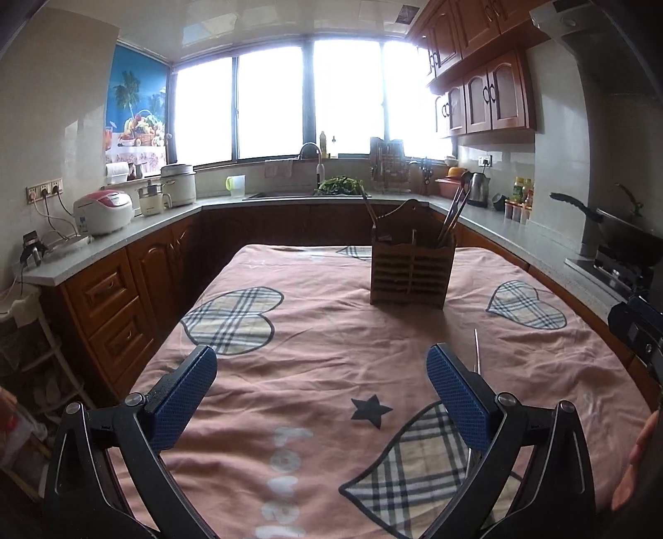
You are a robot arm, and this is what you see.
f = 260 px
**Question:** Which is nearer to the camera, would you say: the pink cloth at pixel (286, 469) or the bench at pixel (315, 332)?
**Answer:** pink cloth

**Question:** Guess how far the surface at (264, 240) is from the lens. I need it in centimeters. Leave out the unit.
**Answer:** 156.7

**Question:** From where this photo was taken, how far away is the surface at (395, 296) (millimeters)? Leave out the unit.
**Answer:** 447

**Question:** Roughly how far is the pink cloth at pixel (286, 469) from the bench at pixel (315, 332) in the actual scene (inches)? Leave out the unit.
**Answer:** 8.5

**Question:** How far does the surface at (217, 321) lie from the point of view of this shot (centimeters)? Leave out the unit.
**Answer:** 40.1

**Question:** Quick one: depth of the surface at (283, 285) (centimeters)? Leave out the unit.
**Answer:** 52.9

